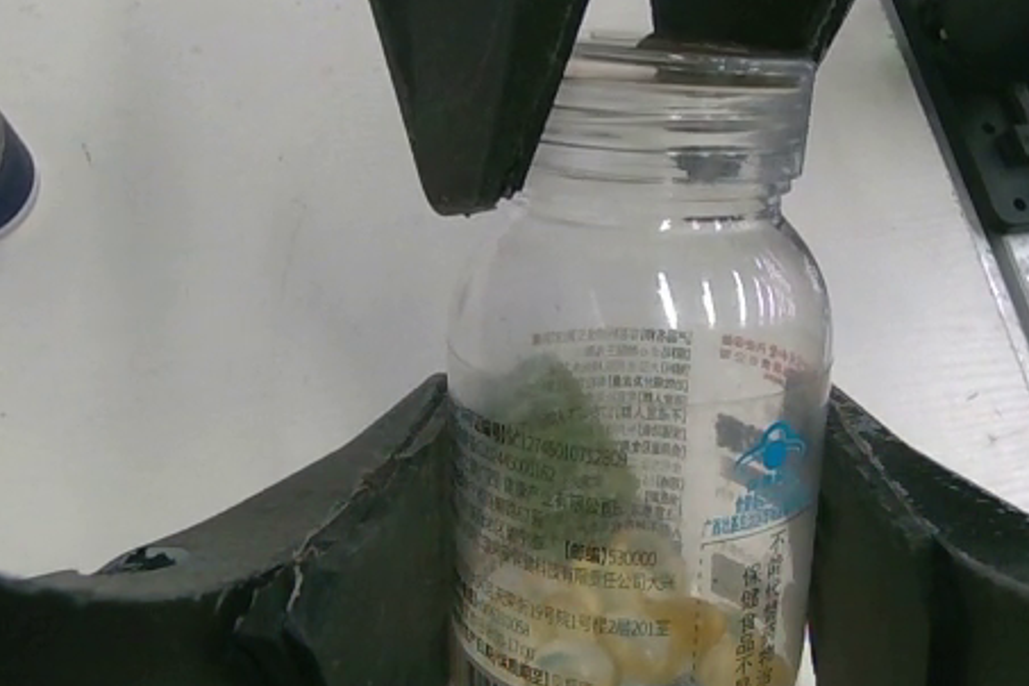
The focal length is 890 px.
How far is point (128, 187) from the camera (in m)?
0.313
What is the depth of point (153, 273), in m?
0.304
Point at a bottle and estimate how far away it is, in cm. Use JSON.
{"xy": [643, 330], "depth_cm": 9.7}
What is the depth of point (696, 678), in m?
0.104
